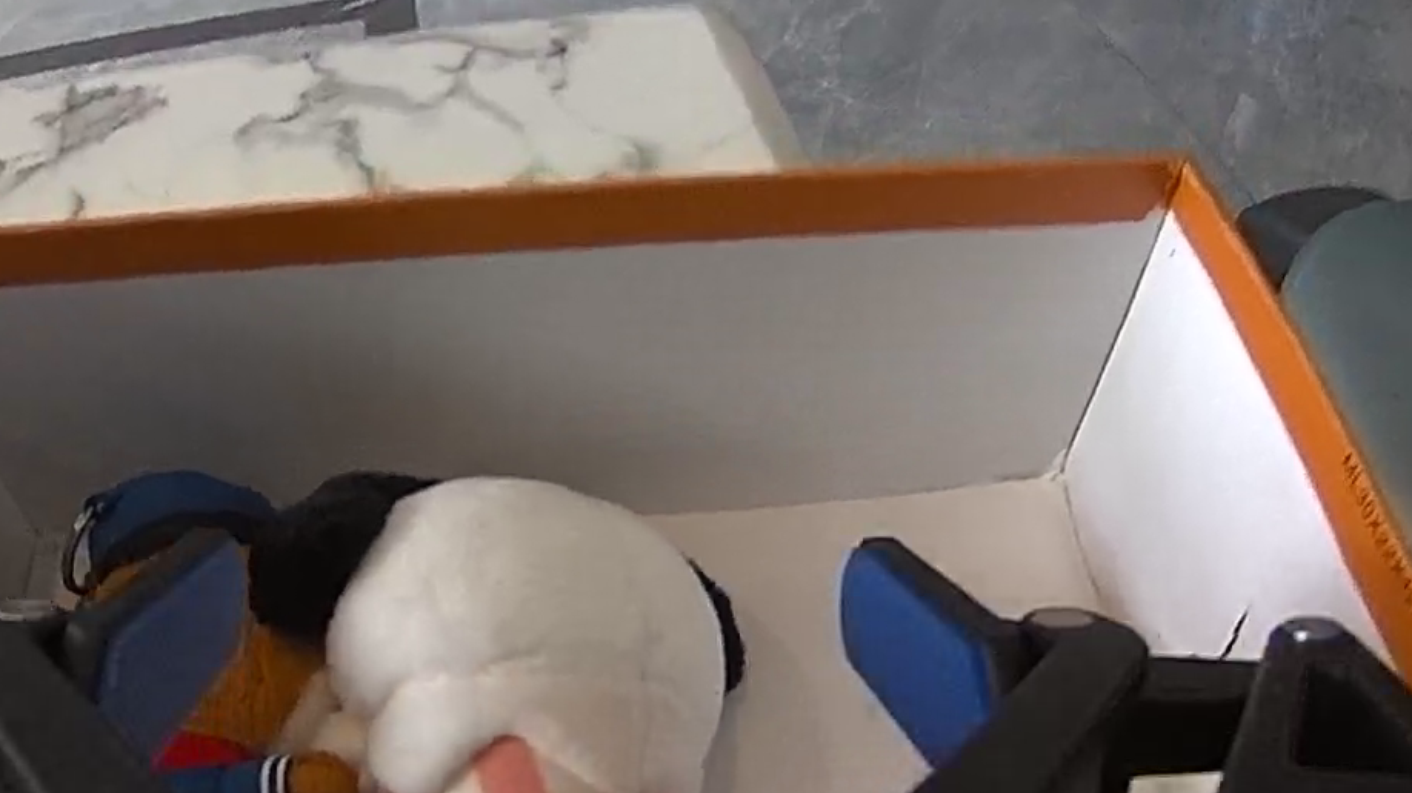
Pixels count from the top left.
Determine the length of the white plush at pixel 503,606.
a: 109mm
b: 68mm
b
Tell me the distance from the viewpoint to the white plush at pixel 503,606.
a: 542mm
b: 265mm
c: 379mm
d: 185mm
d
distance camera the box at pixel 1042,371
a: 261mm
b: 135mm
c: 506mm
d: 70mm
a
